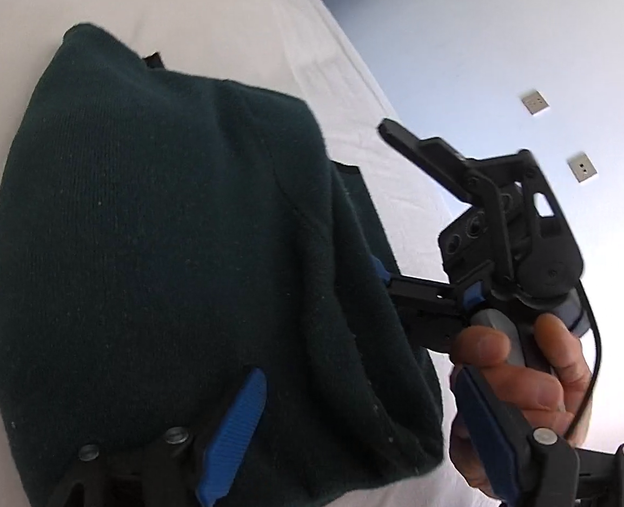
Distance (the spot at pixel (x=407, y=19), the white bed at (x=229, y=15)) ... 1272 mm
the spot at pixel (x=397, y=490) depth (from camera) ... 193 mm
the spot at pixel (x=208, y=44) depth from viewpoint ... 273 mm
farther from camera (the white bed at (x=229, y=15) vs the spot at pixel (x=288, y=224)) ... the white bed at (x=229, y=15)
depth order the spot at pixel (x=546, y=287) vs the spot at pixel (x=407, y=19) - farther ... the spot at pixel (x=407, y=19)
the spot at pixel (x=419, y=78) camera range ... 1185 mm
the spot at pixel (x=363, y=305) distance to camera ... 165 mm
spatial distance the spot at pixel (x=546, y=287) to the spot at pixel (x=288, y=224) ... 136 mm
